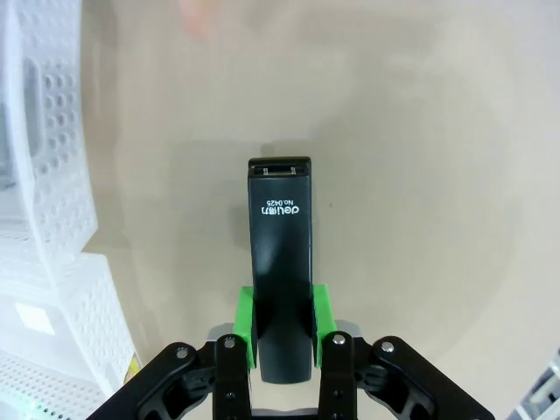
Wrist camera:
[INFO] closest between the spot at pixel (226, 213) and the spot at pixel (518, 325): the spot at pixel (226, 213)
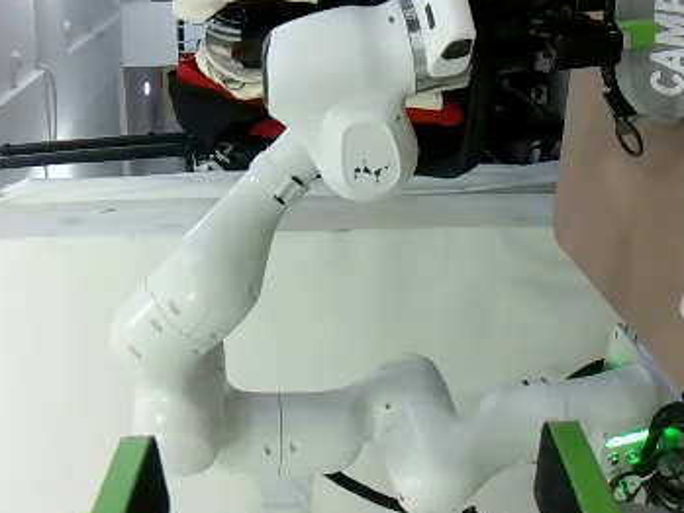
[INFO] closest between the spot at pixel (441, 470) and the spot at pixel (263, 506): the spot at pixel (441, 470)
